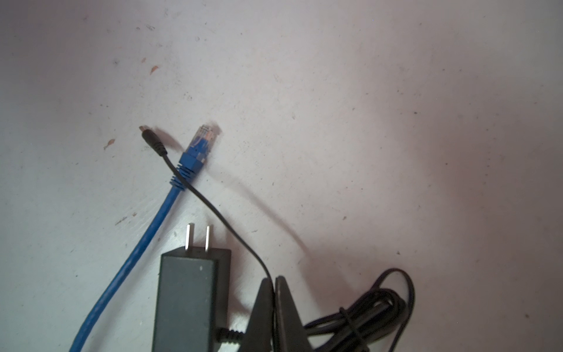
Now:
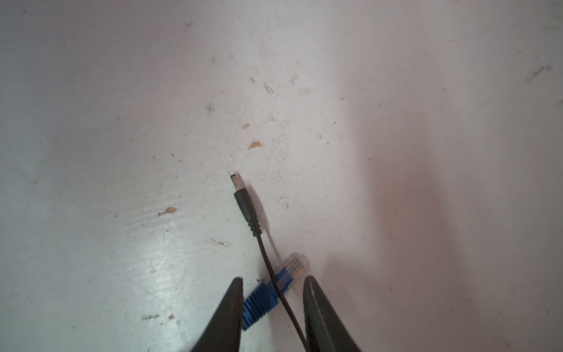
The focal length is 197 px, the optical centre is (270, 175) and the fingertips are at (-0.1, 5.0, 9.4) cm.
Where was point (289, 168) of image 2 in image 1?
[183, 71]
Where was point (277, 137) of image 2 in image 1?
[167, 56]
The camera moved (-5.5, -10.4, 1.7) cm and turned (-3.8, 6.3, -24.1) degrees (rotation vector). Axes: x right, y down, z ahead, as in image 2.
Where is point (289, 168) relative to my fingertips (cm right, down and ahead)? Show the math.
In image 1: (183, 71)
Lens distortion: small
Without the rotation = (183, 71) rotated by (3.8, -6.3, 24.1) degrees = (211, 15)
Disparity in y = 15 - 168 = -153 px
Pixels from centre = 15 - 175 = -160 px
Depth = (focal length * move down - pixels from centre * move ahead) / disparity = (197 * (-10.4) - (-160) * 1.7) / (-153) = (-2048.8 - (-272)) / (-153) = -1776.8 / (-153) = 11.6 cm
Right of the camera = (x - centre x) * depth / focal length = (289 - 270) * 11.6 / 197 = 1.1 cm
Down from the camera = (y - centre y) * depth / focal length = (168 - 175) * 11.6 / 197 = -0.4 cm
Offset = (right, down, depth) - fingertips = (1.1, -0.4, 11.6) - (-0.1, 5.0, 9.4) = (1.2, -5.4, 2.2) cm
Between the fingers? no
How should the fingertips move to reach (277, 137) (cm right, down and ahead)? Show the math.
In image 1: (167, 56)
Lens distortion: small
Without the rotation = (167, 56) rotated by (3.8, -6.3, 24.1) degrees = (201, -10)
Disparity in y = -10 - 137 = -147 px
Pixels from centre = -10 - 175 = -185 px
Depth = (focal length * move down - pixels from centre * move ahead) / disparity = (197 * (-10.4) - (-185) * 1.7) / (-147) = (-2048.8 - (-314.5)) / (-147) = -1734.3 / (-147) = 11.8 cm
Right of the camera: about 0.4 cm
Down from the camera: about -2.1 cm
Offset = (right, down, depth) - fingertips = (0.4, -2.1, 11.8) - (-0.1, 5.0, 9.4) = (0.5, -7.1, 2.4) cm
Between the fingers? no
